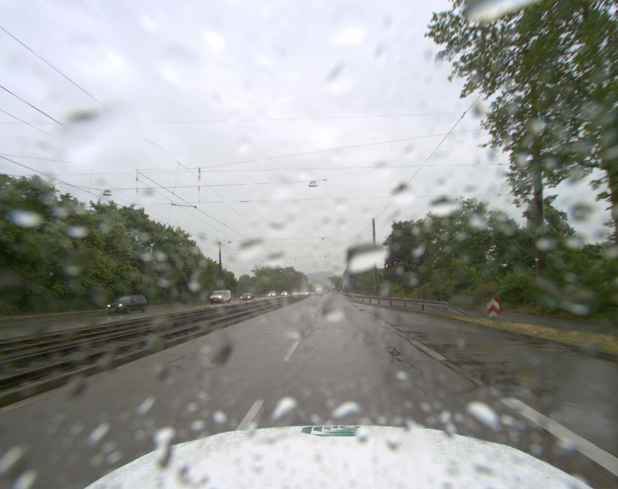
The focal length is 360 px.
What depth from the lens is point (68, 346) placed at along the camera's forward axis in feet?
34.9

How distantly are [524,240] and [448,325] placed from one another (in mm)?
17257

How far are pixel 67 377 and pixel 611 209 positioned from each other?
1853 cm

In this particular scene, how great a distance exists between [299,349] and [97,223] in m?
42.8

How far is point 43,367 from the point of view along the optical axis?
825 centimetres

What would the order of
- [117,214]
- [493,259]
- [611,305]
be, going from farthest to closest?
[117,214], [493,259], [611,305]

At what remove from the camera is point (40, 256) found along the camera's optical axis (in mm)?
29784

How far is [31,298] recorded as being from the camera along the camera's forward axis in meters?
31.7

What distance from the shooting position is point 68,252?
3469 cm

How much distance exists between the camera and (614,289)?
13546mm

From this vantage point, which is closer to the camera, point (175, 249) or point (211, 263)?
point (175, 249)

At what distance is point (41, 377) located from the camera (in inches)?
268

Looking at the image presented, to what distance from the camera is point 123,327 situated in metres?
17.3

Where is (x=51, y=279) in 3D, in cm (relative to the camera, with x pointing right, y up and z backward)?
(-2463, -348, -3617)

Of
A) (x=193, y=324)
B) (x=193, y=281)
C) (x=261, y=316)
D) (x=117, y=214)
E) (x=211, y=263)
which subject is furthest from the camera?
(x=211, y=263)

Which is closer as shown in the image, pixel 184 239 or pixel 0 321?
pixel 0 321

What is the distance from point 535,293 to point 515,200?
632cm

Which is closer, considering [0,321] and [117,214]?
[0,321]

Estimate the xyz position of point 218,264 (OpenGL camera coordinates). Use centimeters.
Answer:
(-1928, -458, -7951)

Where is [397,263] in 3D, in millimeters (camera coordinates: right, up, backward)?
(13667, -2987, -54951)

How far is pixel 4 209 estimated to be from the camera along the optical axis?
28266mm

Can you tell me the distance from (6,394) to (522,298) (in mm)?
21949

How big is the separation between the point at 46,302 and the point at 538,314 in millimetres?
37374
